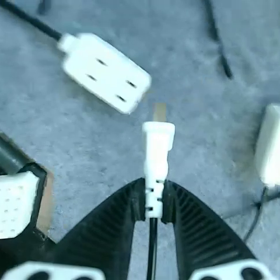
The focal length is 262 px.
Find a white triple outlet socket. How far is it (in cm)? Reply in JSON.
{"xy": [105, 80], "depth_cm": 16.6}
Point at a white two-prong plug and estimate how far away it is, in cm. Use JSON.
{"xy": [156, 149], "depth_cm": 13.0}
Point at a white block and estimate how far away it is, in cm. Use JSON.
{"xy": [279, 145], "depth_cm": 17.0}
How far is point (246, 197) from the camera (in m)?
0.220
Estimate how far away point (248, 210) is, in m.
0.225
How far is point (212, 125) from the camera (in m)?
0.195
